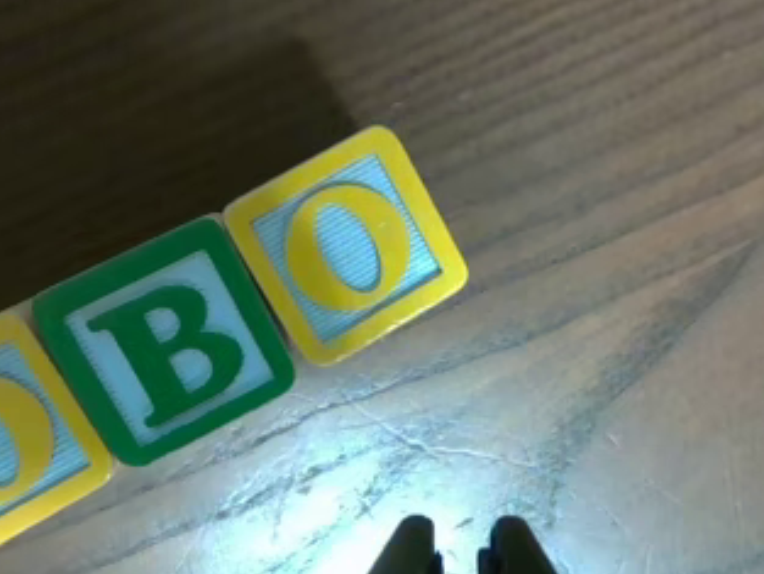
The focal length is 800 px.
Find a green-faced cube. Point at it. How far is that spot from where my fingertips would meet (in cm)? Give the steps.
Where the fingertips would meet: pixel (447, 562), depth ≈ 9.5 cm
Green-faced cube: pixel (159, 333), depth ≈ 11.9 cm
Forward = object depth − fingertip depth = 11.9 − 9.5 = 2.4 cm
Right of the fingertips ≈ -4.3 cm
Down from the fingertips ≈ -2.6 cm
Straight-line distance = √(forward² + right² + down²) = √(2.4² + (-4.3)² + (-2.6)²) = 5.6 cm
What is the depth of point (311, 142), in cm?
15.1
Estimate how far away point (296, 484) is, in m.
0.16
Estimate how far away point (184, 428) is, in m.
0.12
